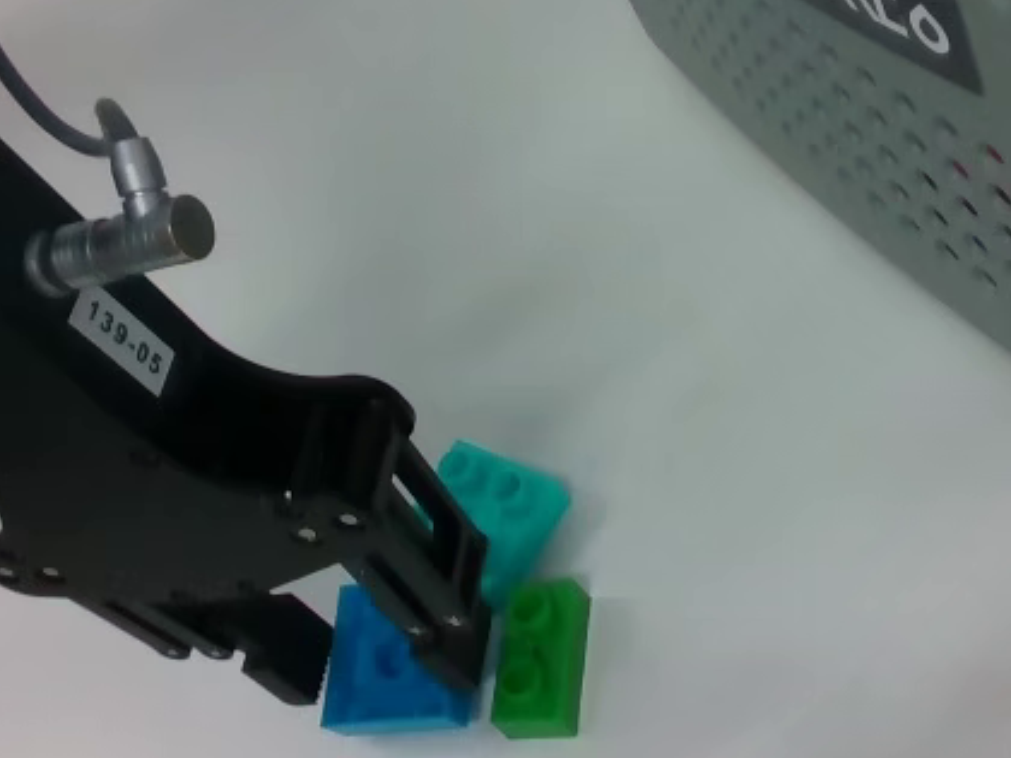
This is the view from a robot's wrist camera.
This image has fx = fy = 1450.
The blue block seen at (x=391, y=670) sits 30.7 cm from the camera.
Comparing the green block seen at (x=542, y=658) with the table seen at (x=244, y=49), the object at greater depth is the table.
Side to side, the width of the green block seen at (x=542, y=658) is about 1.8 cm.
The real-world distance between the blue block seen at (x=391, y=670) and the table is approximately 25.7 cm.
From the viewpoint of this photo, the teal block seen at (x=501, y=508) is 32.3 cm away.
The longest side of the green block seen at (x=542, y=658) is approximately 3.2 cm.
